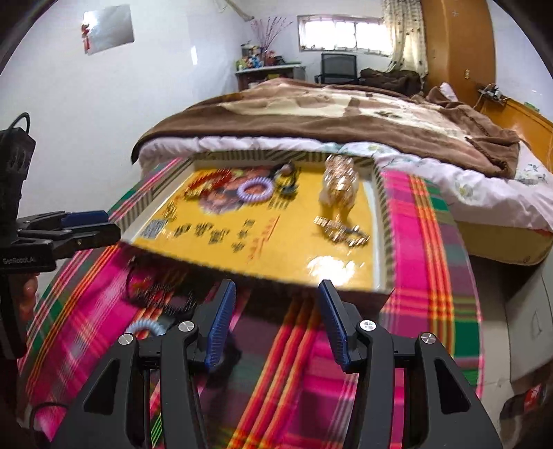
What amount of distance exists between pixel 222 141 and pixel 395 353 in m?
0.668

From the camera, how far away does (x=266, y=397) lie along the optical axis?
0.120 meters

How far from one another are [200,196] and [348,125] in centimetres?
58.7

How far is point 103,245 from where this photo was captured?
127mm

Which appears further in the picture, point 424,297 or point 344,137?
point 344,137

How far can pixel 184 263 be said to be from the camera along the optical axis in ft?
0.601

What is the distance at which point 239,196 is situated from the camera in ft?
0.919

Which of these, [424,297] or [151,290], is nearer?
[424,297]

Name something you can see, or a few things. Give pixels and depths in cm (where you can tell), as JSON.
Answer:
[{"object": "purple coil hair tie", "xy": [255, 189]}, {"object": "plaid cloth", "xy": [432, 276], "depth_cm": 17.1}, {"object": "pale blue coil tie", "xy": [147, 326]}, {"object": "yellow tray", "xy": [277, 256], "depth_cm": 21.2}]

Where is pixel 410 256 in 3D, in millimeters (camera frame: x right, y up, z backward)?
(145, -26, -193)

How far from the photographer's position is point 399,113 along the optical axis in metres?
0.819

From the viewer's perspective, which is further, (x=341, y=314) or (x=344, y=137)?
(x=344, y=137)

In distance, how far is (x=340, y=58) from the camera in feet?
5.764

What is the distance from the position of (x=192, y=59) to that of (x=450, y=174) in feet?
6.860

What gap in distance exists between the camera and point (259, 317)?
170mm

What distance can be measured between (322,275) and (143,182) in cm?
41.1

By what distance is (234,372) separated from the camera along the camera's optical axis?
0.445 feet

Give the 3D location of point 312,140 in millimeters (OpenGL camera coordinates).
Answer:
(105, 253, -546)
